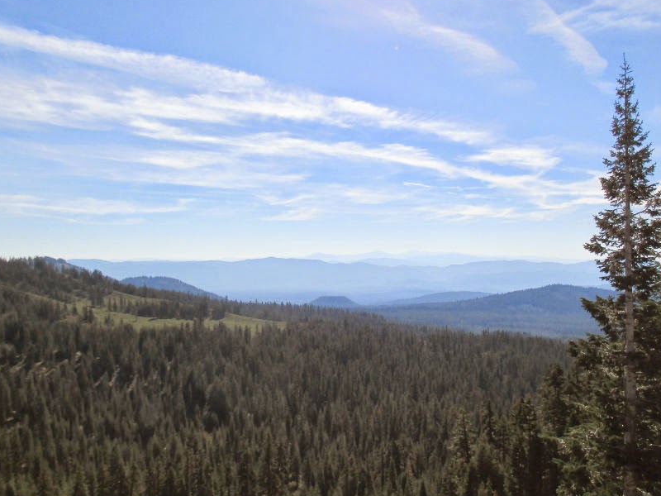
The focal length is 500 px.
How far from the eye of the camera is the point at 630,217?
19491 millimetres

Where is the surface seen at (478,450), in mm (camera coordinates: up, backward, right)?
(-30424, -73527, 22564)

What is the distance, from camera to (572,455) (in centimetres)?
2084

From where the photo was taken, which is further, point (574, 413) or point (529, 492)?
point (529, 492)

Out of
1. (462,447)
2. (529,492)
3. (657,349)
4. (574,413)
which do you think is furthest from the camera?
(462,447)

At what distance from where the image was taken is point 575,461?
68.6 feet

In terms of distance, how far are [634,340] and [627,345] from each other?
12.7 inches

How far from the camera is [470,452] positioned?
74.8m

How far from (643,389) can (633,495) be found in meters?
4.33

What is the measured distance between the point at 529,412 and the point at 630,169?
5586 cm

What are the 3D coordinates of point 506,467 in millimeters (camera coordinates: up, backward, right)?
(-30945, -68897, 25178)

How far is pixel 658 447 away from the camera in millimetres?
18583

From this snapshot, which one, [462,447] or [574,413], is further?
[462,447]

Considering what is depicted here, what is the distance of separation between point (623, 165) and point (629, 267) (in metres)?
4.19

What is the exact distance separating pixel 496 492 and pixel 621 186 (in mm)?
62144

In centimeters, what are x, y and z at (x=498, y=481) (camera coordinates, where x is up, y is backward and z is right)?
(-3437, -7204, 2507)

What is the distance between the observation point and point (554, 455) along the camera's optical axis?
53442 millimetres

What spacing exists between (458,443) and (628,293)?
6138 cm

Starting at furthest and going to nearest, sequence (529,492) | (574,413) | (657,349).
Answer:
(529,492)
(574,413)
(657,349)

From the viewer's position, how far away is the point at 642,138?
19230 mm

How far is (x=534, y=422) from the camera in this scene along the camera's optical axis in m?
62.0

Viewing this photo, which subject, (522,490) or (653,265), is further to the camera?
(522,490)

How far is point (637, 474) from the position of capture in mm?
19265
